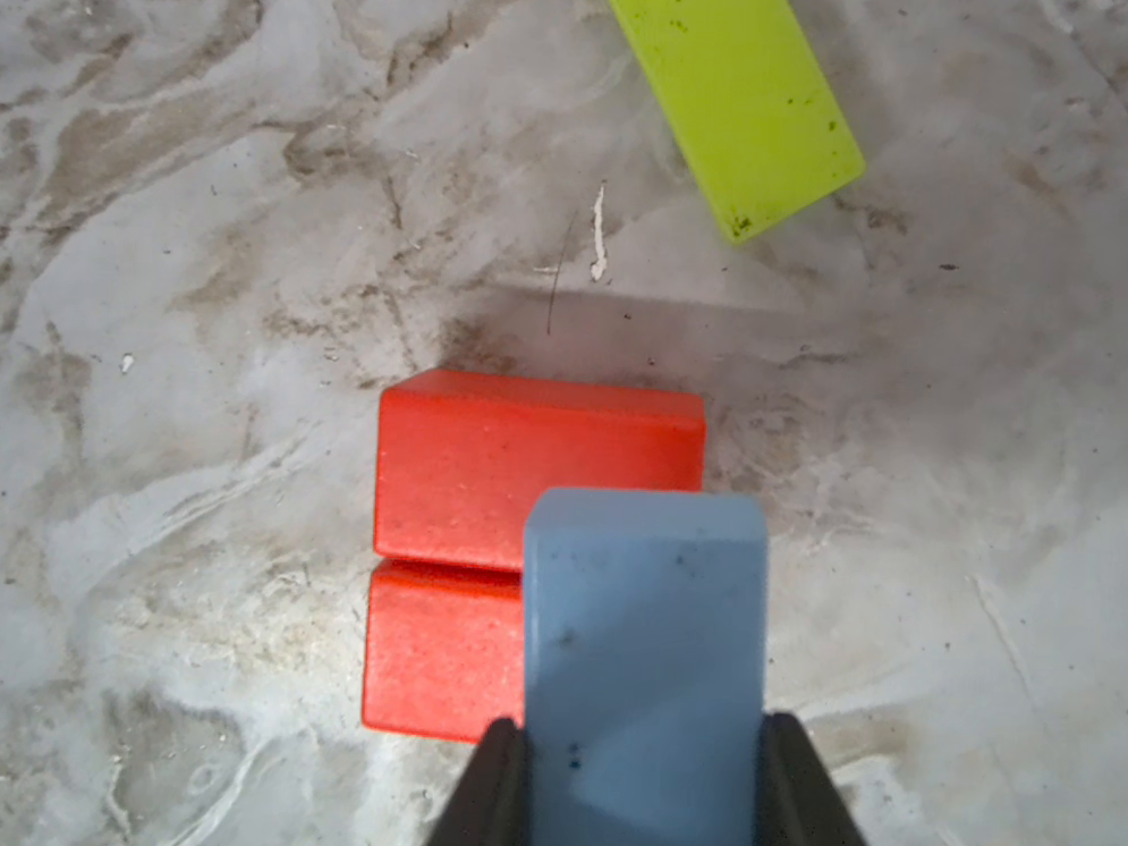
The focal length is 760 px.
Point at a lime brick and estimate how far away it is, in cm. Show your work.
Position in the image: (726, 52)
Edge pixels: (656, 95), (799, 24)
Size in the image = √((799 - 656)² + (95 - 24)²) = 160 px
Physical size ≈ 3.0 cm
Distance = focal length · physical size / size in the image = 760 · 3.0 / 160 = 14.2 cm
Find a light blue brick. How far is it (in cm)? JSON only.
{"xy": [638, 611], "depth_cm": 8.8}
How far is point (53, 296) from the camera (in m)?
0.173
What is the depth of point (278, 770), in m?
0.177
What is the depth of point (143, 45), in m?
0.168
